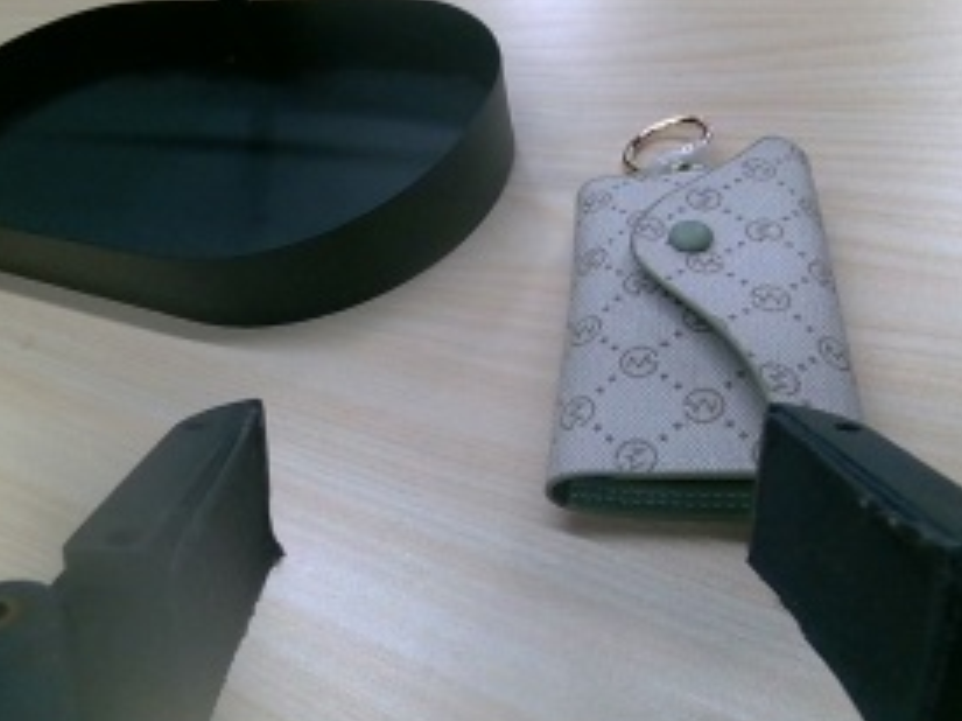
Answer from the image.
Query: Planning a pinch grasp: is the grey patterned key pouch at pixel x=704, y=309 narrower than the 3.3 cm finger gap? Return JSON.
Result: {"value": false}
Query: what depth is the small green snap stud at pixel x=687, y=236 at
[cm] Roughly is fine. Return JSON.
Result: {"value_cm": 18}
Query: The grey patterned key pouch at pixel x=704, y=309 is how far from the camera in cm? Roughly is fine. Return JSON.
Result: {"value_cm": 17}
